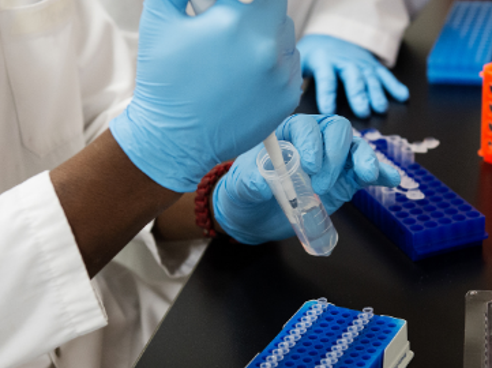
<question>check: width of the clear plastic tube near [307, 202] < 1.5 cm? Write 1 for yes and 0 for no.</question>
<answer>0</answer>
<question>ok so the red beaded bracelet near [205, 198] and the blue nitrile glove near [206, 71], which one is further away from the camera in this shot</question>
<answer>red beaded bracelet</answer>
